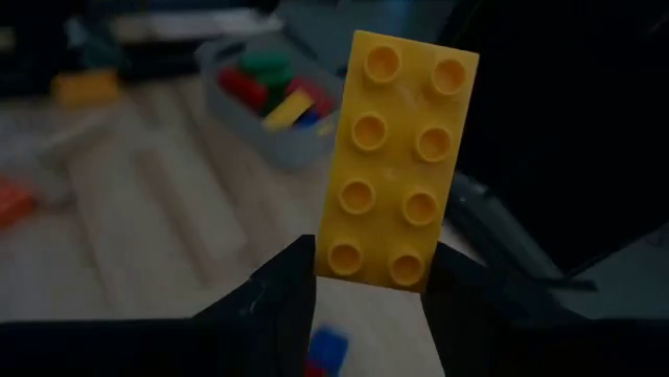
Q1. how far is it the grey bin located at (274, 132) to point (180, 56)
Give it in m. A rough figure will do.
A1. 0.25 metres

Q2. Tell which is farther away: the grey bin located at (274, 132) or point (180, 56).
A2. point (180, 56)

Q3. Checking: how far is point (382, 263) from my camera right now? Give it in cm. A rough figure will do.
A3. 9 centimetres

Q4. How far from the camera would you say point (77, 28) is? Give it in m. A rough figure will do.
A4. 0.47 metres

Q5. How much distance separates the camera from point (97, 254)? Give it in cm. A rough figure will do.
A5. 32 centimetres

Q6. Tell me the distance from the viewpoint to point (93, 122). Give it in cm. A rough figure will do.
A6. 42 centimetres

